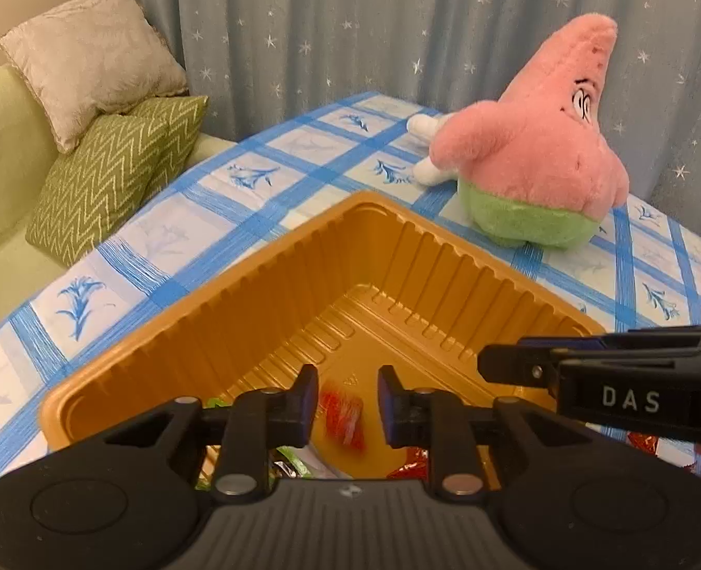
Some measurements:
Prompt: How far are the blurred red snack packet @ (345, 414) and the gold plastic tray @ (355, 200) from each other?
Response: ~0.150 m

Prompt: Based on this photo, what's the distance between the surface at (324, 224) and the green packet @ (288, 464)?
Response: ~0.154 m

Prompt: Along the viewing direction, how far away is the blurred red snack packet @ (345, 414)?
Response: ~0.234 m

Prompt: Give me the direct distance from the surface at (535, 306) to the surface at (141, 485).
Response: ~0.240 m

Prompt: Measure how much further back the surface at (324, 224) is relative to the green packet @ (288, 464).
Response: ~0.082 m

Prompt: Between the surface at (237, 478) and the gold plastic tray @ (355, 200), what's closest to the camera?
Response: The surface at (237, 478)

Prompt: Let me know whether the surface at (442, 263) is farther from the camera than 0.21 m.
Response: Yes

